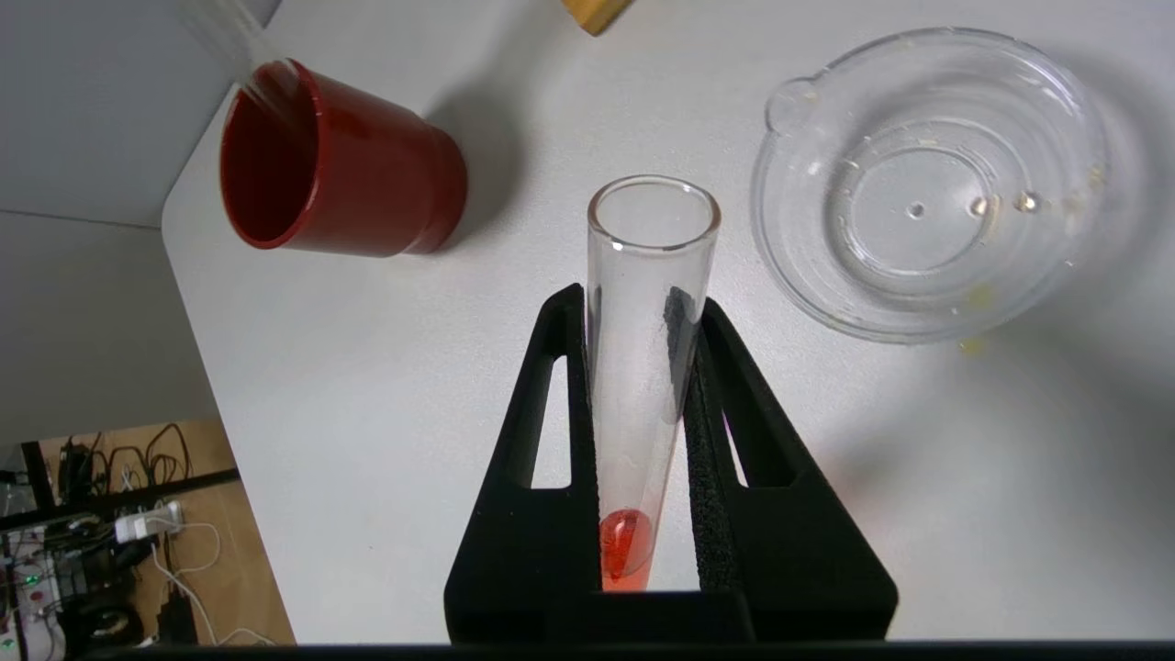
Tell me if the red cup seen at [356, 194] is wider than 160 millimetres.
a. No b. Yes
a

